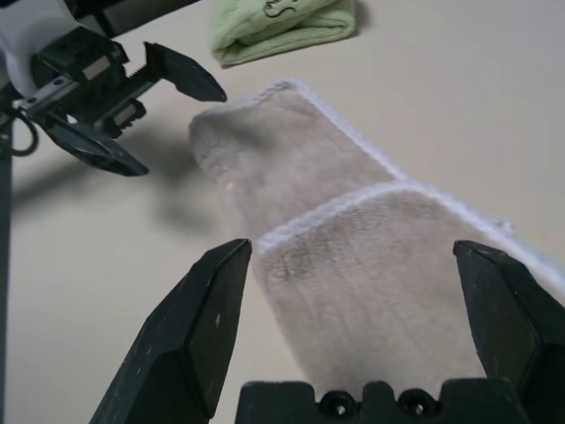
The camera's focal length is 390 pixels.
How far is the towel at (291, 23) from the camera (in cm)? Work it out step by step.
Physical span ≈ 16.7 cm
Endpoints: (213, 23), (355, 23)
Span in pixels = 355 − 213 = 142 px
Distance from the camera = focal length × physical span / span in pixels = 390 × 16.7 / 142 = 45.9 cm
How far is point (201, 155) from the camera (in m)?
0.34
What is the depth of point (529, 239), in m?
0.23
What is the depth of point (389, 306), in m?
0.21
